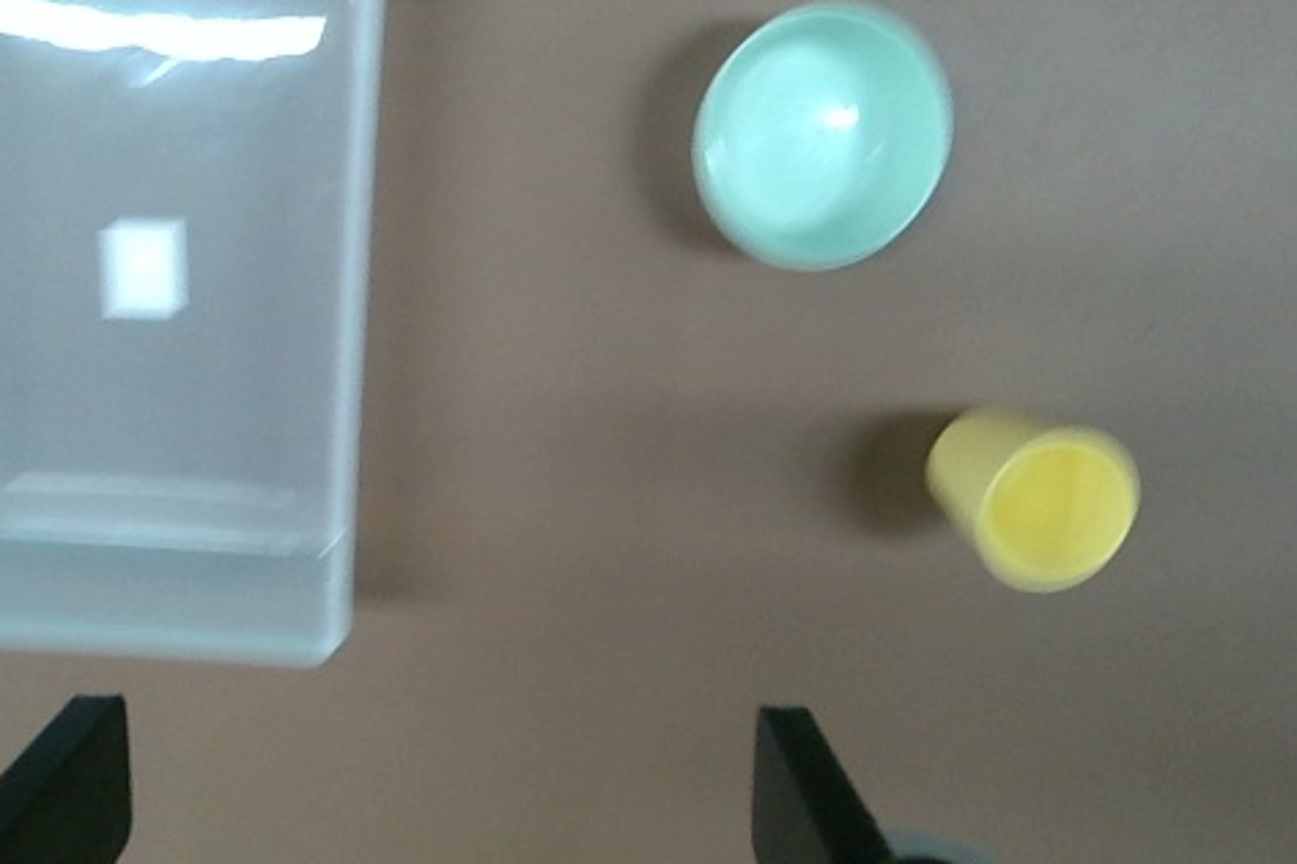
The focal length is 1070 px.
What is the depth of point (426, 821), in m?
0.624
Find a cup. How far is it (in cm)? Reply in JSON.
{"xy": [1040, 495], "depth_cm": 53.4}
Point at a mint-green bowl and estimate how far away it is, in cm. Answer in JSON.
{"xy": [821, 144], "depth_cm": 54.7}
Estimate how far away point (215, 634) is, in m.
0.481
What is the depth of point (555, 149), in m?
0.542
